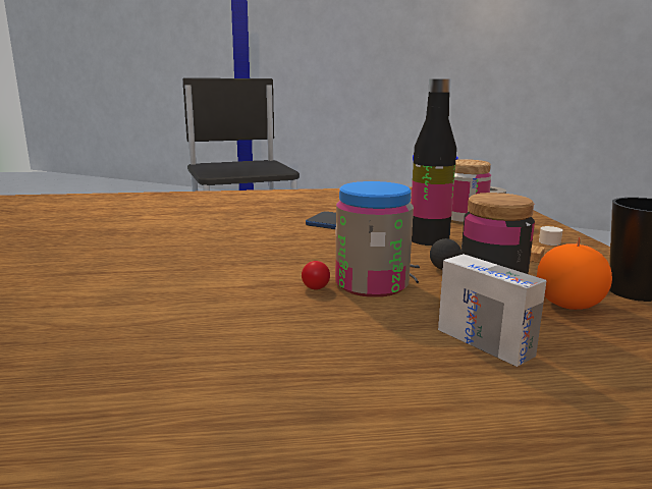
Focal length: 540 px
### For this image, is the box at 491,308 less than 0.2 meters away from the camera?
No.

### Which one is closer up, the ball at 316,275 or the spot at 528,338? Answer in a sentence.
Of the spot at 528,338 and the ball at 316,275, the one nearer the lens is the spot at 528,338.

### What's the camera's distance to the jar at 373,238? Tell me briefly.
The jar at 373,238 is at a depth of 0.572 meters.

### Does the spot at 417,204 appear deeper in the image than the spot at 638,267?
Yes.

### For this image, determine the depth of the spot at 588,239. Tell me briefly.
The spot at 588,239 sits 0.815 meters from the camera.

### What's the distance from my viewpoint to the spot at 479,162? Answer in a sentence.
The camera sees the spot at 479,162 at a depth of 0.891 meters.

### Along the viewing direction, how far away is the spot at 489,319? Answer in a sentence.
The spot at 489,319 appears at a camera distance of 0.469 meters.

